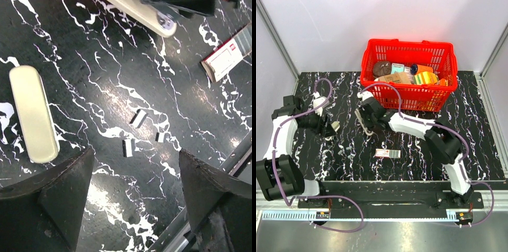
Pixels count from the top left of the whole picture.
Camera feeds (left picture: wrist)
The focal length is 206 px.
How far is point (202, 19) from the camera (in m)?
0.321
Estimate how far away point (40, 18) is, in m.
0.246
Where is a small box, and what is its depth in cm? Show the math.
Position in the image: (231, 51)
Edges: (224, 42), (240, 61)
Apparent span = sqrt((240 - 224)^2 + (61 - 42)^2) = 25 px
True span: about 4.1 cm
Depth = focal length * true span / apparent span = 206 * 4.1 / 25 = 33.8 cm
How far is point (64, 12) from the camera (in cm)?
25.5
